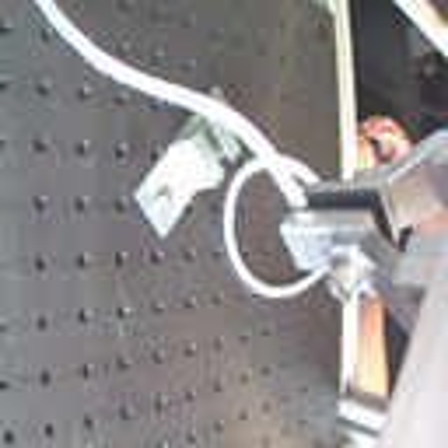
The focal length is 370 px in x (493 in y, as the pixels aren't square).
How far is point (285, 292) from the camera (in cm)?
29.3
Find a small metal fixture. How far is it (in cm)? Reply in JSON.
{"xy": [183, 166], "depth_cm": 23.7}
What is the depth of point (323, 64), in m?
0.34
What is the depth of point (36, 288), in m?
0.19
